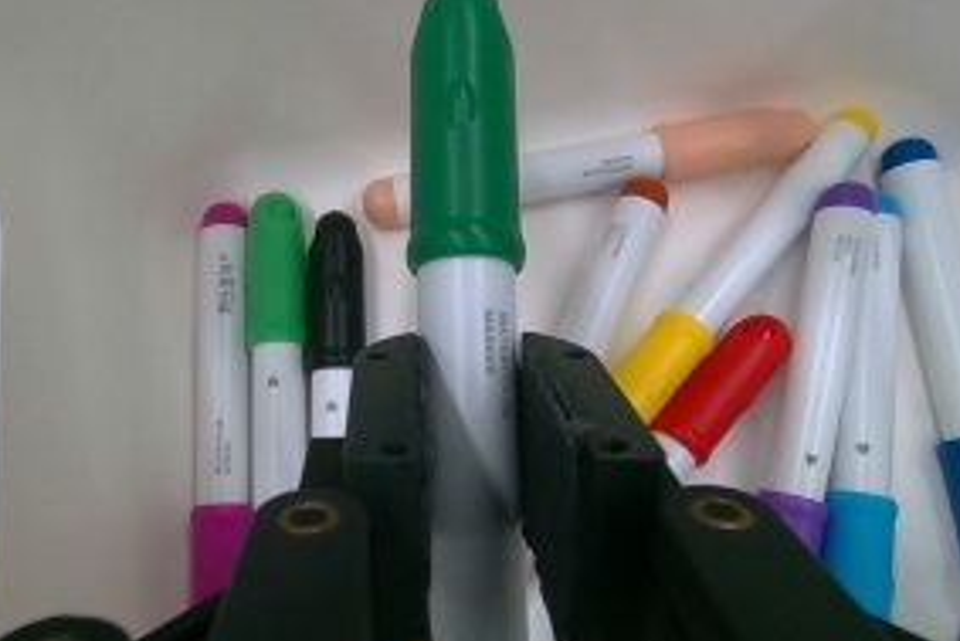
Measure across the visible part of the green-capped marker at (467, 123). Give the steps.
True size ≈ 1.5 cm
Edge pixels: (411, 126), (512, 121)
Size in the image = √((512 − 411)² + (126 − 121)²) = 101 px
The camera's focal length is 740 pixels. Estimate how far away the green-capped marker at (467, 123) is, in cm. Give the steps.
Distance = focal length × true size ÷ size in the image = 740 × 1.5 ÷ 101 = 11.0 cm
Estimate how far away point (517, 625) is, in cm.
8.9
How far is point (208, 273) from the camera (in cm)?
21.4
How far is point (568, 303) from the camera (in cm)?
21.8
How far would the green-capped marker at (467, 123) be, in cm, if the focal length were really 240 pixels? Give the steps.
Distance = focal length × true size ÷ size in the image = 240 × 1.5 ÷ 101 = 3.6 cm
